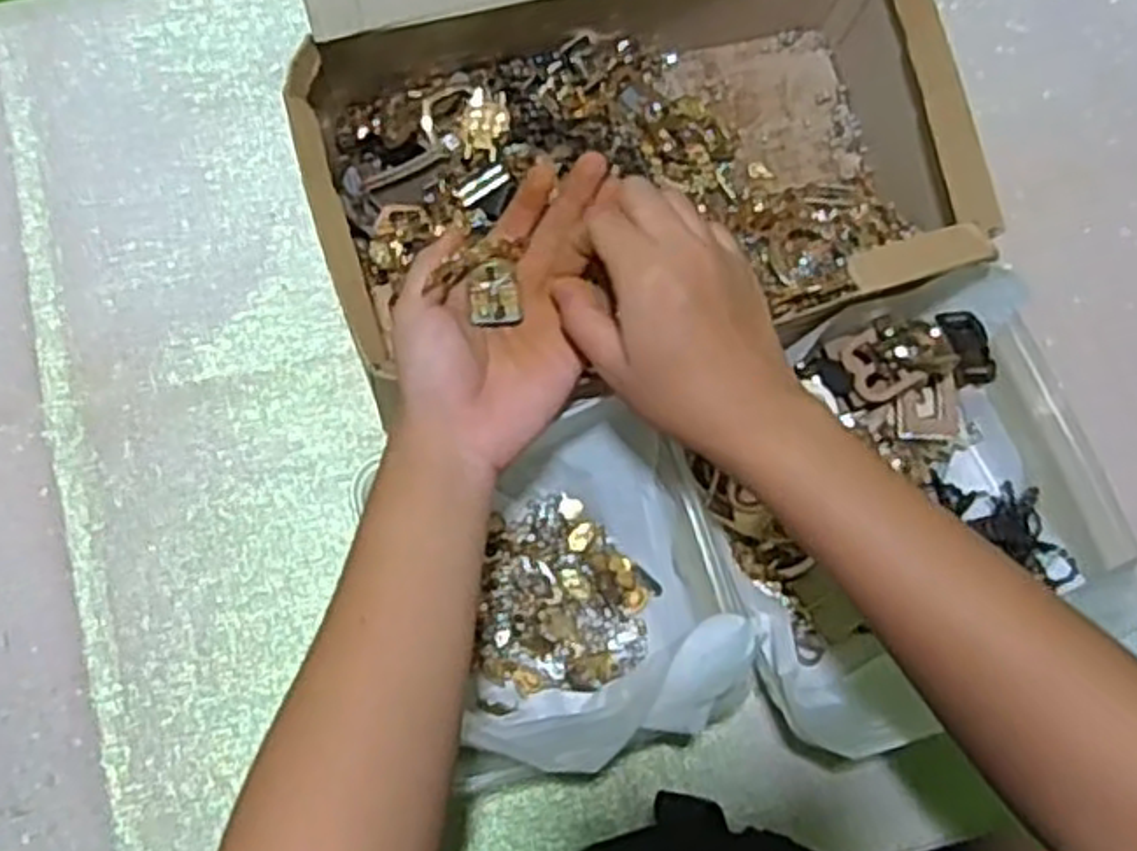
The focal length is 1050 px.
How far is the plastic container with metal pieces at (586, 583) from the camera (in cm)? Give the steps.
Edges: (597, 398), (597, 774)
Real size ≈ 18.5 cm
Size in pixels = 774 − 398 = 376 px
Depth = focal length × real size ÷ size in pixels = 1050 × 18.5 ÷ 376 = 51.7 cm
